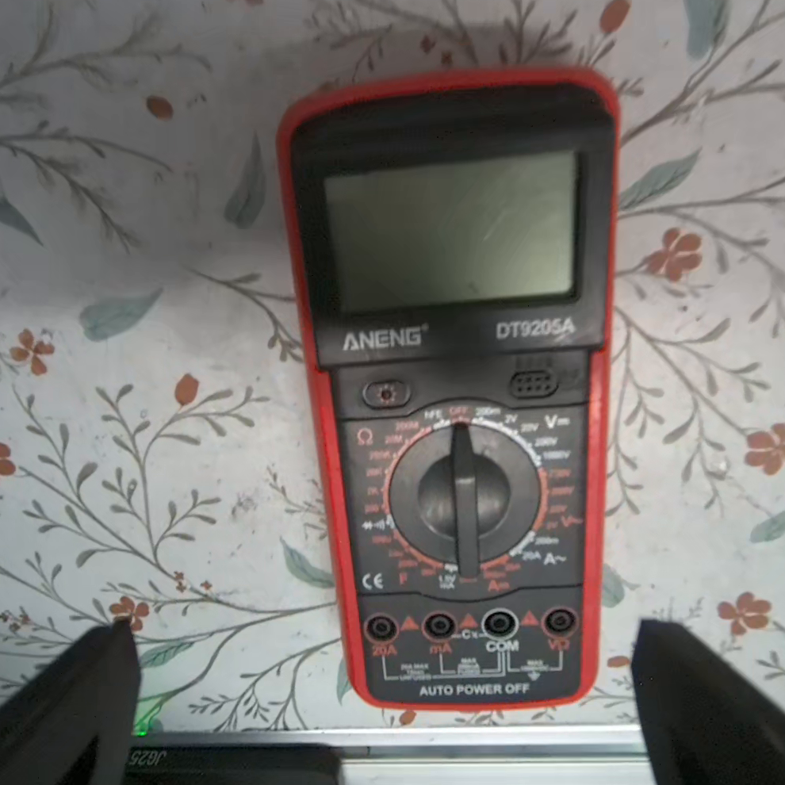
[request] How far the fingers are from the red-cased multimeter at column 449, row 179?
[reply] Approx. 3.9 in
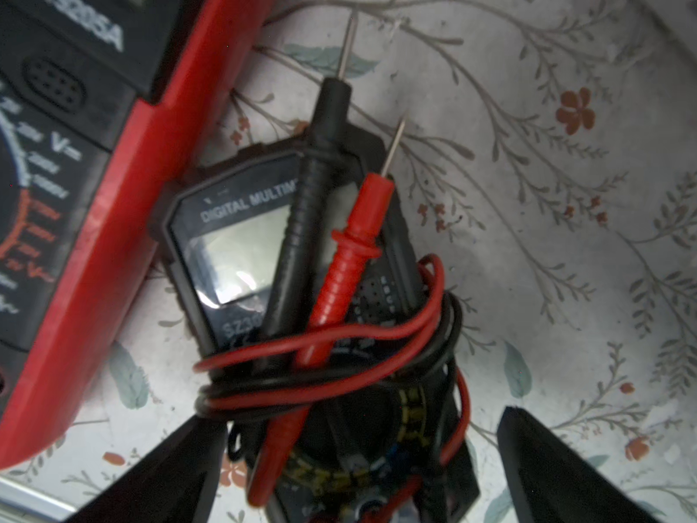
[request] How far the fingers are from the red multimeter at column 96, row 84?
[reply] Approx. 4.5 in
